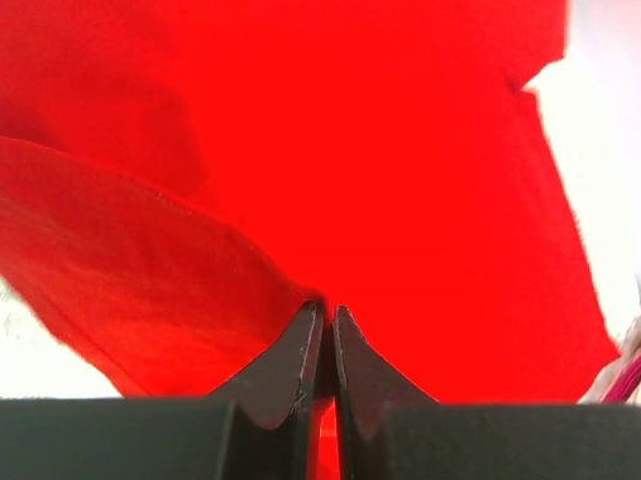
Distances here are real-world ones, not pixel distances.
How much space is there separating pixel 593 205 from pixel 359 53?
1.091 feet

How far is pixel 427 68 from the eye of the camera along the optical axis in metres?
0.349

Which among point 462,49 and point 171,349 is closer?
point 171,349

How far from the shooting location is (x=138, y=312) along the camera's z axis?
0.228 meters

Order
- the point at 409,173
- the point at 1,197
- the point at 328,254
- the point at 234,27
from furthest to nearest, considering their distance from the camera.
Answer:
the point at 409,173 → the point at 328,254 → the point at 234,27 → the point at 1,197

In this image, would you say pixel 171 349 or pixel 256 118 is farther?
pixel 256 118

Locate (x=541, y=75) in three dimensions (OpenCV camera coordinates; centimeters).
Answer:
(18.9, -14.1, 42.3)

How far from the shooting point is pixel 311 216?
319mm

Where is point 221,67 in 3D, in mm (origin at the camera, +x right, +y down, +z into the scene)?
(-53, -93, 270)

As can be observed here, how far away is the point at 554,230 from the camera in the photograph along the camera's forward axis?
0.473 m

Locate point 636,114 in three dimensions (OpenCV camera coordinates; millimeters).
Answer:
(298, -118, 461)

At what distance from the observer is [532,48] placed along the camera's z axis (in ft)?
1.303

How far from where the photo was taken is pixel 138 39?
24.5 cm

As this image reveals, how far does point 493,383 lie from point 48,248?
15.78 inches

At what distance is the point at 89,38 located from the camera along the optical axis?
0.768ft

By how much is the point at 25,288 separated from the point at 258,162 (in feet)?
0.447

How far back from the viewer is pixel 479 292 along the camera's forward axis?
42.7 cm

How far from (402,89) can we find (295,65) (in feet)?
0.278

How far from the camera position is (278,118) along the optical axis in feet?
0.964

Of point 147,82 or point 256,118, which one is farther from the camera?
point 256,118

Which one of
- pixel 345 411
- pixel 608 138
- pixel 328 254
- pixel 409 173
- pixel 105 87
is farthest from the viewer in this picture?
pixel 608 138

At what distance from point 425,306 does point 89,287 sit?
0.255 metres

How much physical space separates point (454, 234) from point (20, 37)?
308mm
